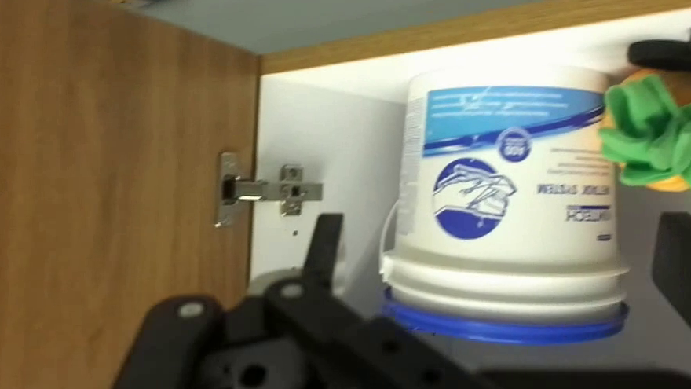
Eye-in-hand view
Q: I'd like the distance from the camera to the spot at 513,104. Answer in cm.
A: Around 38.4 cm.
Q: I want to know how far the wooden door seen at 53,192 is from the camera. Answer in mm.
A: Roughly 331 mm from the viewpoint.
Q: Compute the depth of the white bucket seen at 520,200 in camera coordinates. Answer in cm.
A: Around 38.2 cm.
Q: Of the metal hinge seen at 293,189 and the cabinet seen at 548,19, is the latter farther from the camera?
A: No.
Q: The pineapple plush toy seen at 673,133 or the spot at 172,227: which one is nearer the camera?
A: It's the pineapple plush toy seen at 673,133.
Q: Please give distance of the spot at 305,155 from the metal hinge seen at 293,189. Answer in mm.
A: Estimated: 38 mm.
